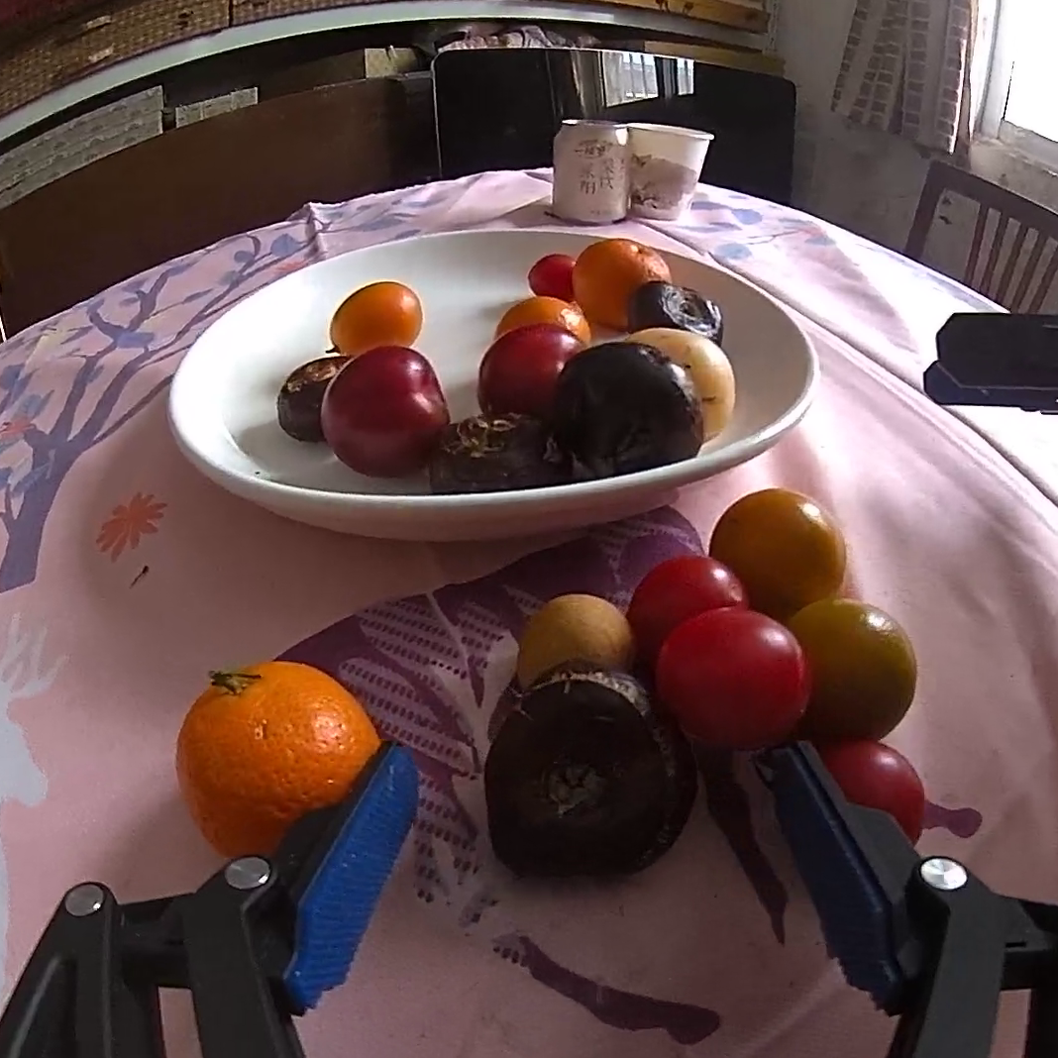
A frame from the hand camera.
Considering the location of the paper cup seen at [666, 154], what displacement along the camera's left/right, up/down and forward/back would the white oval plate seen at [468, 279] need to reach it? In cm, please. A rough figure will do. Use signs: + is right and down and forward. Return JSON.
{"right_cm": 13, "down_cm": -19, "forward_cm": 11}
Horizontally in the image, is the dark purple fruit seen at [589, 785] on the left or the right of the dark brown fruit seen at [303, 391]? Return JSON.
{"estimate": "right"}
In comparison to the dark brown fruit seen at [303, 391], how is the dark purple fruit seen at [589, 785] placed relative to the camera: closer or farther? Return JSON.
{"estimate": "closer"}
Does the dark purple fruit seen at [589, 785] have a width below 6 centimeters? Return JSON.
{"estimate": true}
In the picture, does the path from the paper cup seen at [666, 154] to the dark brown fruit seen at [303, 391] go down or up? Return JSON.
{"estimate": "down"}
